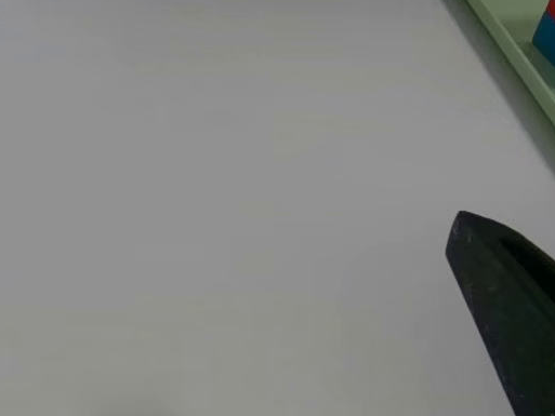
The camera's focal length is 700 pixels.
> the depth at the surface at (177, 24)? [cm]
40.4 cm
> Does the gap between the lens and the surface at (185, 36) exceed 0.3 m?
yes
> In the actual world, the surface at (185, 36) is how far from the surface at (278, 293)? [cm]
18.8 cm
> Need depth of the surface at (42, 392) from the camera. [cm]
22.6 cm
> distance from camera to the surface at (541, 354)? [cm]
10.3 cm
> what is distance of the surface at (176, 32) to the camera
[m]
0.398 m
